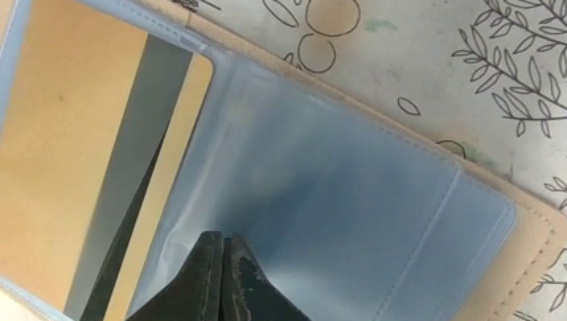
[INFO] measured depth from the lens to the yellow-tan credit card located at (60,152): 0.156 metres
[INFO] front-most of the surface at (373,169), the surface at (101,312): the surface at (373,169)
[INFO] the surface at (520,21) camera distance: 0.130 metres
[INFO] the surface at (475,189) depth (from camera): 0.137 metres
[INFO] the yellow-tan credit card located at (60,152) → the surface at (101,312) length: 0.048 metres
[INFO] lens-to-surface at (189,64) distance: 0.144 metres
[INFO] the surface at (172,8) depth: 0.146 metres
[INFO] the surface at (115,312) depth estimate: 0.161 metres
